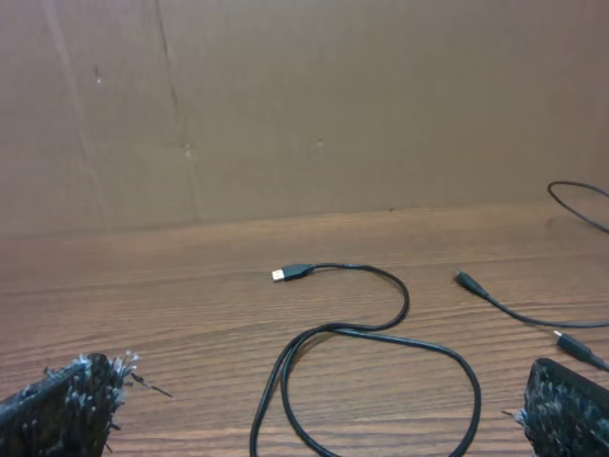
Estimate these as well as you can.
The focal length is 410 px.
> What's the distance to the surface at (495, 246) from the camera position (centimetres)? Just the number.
49.5
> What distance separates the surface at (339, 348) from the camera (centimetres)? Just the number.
36.5
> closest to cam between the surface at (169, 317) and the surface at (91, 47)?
surface at (169, 317)
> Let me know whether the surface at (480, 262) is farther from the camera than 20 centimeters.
Yes.
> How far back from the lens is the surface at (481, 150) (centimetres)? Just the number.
58.8
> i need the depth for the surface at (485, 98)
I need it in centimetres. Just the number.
55.7
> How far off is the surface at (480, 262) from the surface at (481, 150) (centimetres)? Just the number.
20.4
